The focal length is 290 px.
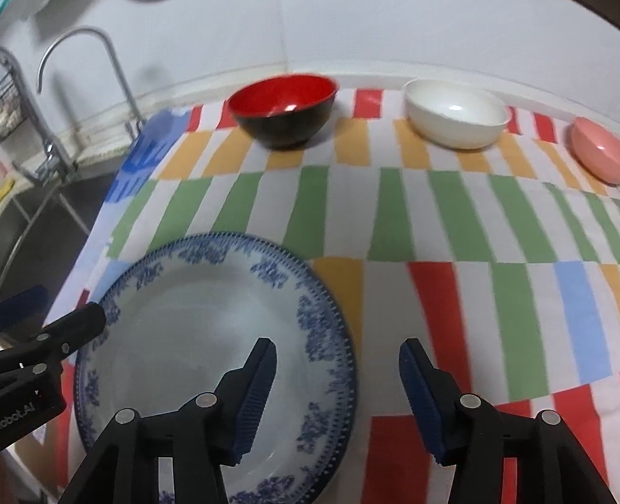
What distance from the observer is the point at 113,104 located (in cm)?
38.9

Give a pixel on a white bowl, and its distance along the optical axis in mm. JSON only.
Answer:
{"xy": [456, 112], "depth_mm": 287}

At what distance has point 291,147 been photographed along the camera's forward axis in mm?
291

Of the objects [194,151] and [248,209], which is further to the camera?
[194,151]

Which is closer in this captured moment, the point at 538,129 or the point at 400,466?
the point at 400,466

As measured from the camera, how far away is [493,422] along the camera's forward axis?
0.183 ft

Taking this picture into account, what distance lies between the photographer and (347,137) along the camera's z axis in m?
0.293

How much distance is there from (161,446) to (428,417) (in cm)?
7.9

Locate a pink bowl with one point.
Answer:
(602,153)

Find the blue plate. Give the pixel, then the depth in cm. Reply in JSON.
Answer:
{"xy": [181, 319], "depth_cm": 17.9}

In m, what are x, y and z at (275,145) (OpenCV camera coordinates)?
(-0.035, -0.105, 0.272)

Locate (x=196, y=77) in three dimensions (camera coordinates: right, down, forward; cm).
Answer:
(-17.7, -26.5, 36.0)

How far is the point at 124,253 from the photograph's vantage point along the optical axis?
0.227 meters

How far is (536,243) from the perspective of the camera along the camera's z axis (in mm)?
186

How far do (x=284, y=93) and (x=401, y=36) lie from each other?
173 mm

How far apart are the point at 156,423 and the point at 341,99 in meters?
0.369

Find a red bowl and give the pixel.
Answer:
(283, 107)

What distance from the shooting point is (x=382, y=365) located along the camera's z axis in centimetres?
15.1

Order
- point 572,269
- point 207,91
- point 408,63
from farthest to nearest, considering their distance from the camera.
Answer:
point 207,91 → point 408,63 → point 572,269

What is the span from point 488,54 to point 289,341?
0.420 m

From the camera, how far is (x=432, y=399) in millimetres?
71
